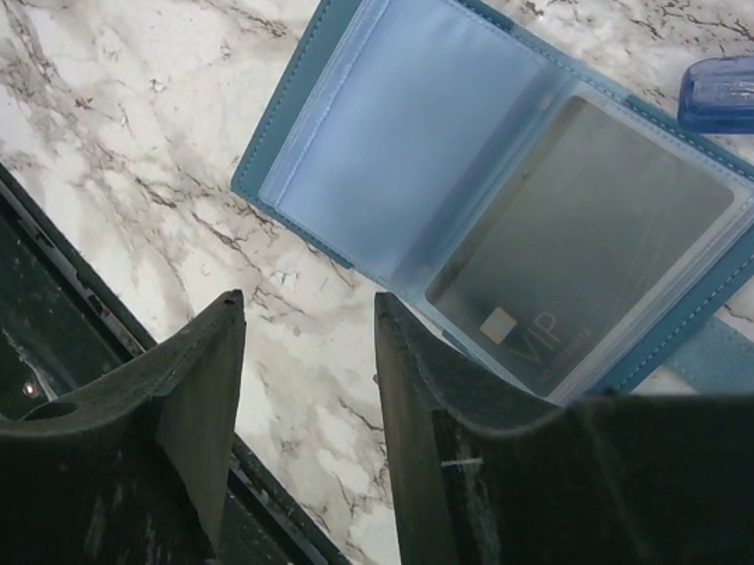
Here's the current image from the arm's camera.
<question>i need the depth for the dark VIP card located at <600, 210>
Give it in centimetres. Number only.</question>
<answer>16.7</answer>
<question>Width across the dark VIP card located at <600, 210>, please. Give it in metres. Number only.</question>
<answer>0.055</answer>
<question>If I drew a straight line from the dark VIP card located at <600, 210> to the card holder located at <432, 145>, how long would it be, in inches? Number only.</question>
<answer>2.2</answer>
